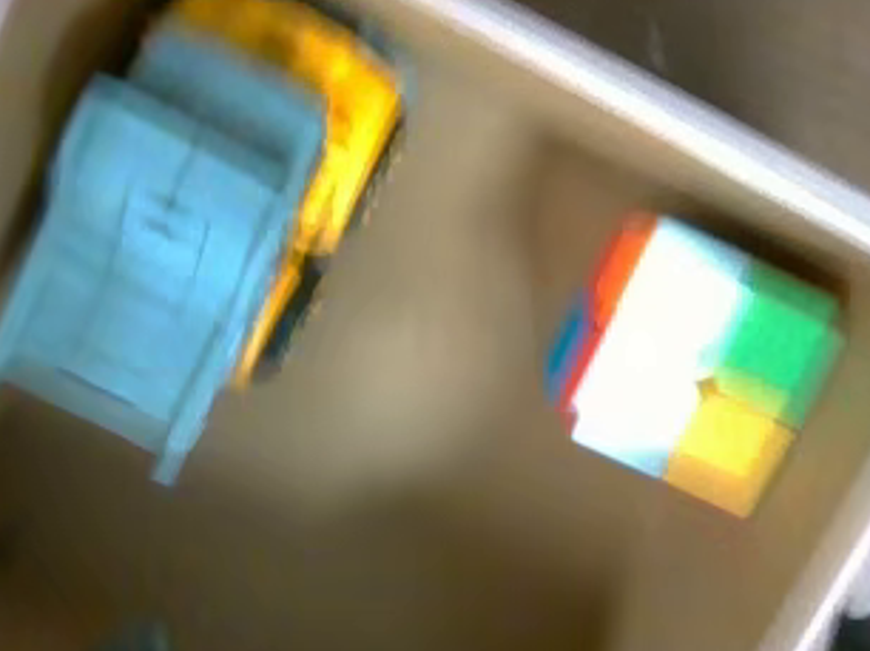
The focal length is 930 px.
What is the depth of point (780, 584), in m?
0.193
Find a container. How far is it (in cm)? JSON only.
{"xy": [501, 646], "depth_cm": 26.4}
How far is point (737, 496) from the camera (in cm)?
21.1
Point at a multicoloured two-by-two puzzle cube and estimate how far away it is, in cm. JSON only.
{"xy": [697, 345], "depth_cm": 20.0}
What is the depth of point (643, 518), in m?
0.260
